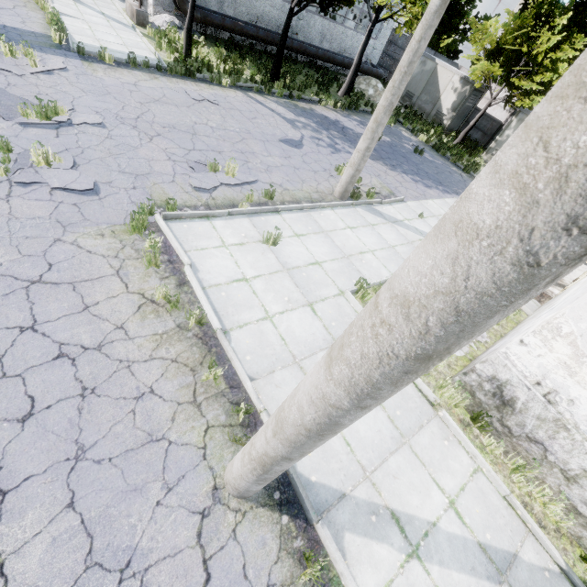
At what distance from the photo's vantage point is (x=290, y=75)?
58.0 ft

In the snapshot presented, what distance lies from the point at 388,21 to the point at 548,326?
2940 centimetres

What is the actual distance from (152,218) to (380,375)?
6310mm

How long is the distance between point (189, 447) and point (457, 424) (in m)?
4.73

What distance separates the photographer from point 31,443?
10.9 ft

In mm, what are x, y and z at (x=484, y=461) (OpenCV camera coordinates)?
(3253, 2863, 4992)

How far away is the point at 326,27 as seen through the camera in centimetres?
2127

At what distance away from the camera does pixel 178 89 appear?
10945 mm

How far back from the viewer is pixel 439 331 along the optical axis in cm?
103

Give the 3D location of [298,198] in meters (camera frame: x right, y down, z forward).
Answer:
(0.15, -2.86, 8.85)

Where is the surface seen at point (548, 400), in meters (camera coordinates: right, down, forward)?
(4.03, 1.69, 4.63)

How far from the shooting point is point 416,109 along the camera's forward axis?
23703 mm

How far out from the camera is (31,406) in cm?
353

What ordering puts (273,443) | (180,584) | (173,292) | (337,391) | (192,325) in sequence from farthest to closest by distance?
(173,292)
(192,325)
(180,584)
(273,443)
(337,391)

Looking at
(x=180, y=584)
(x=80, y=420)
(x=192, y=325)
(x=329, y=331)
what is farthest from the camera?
(x=329, y=331)

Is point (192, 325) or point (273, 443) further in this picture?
point (192, 325)

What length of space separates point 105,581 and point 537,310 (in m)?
11.1

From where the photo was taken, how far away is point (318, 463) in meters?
4.21

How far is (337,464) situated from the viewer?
4293 millimetres

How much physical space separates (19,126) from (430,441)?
10.8 meters

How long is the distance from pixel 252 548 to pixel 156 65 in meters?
15.1

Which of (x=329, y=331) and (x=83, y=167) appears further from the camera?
(x=83, y=167)

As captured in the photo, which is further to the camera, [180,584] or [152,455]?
[152,455]
